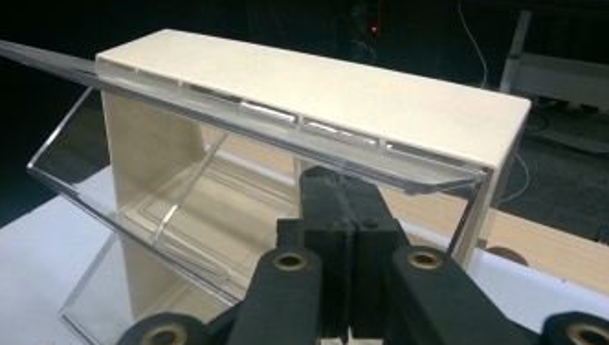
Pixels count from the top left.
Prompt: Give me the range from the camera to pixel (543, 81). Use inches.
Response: It's roughly 57.5 in from the lens.

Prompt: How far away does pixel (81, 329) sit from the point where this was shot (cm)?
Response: 29.8 cm or so.

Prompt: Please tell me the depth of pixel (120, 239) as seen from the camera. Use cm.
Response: It's 32.9 cm away.

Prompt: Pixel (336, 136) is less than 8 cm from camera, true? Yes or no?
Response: no

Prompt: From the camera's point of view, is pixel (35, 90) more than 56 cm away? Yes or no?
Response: yes

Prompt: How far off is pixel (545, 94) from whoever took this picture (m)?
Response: The depth is 1.482 m.

